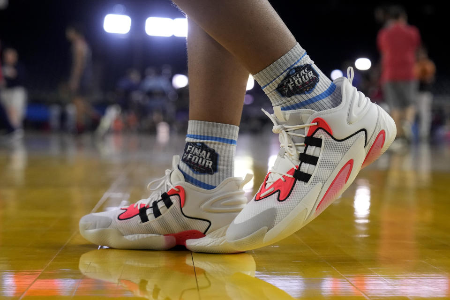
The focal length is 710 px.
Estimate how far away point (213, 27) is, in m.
1.019
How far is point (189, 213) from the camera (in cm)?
112.0
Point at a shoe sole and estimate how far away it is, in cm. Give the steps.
Location: (332, 191)
Opposite edges: (239, 249), (395, 127)
Span in pixels = sqrt((395 - 239)^2 + (249 - 127)^2) = 198 px
Actual span ≈ 29.0 cm
Depth = focal length * actual span / span in pixels = 710 * 29.0 / 198 = 104.0 cm
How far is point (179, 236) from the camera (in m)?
1.129
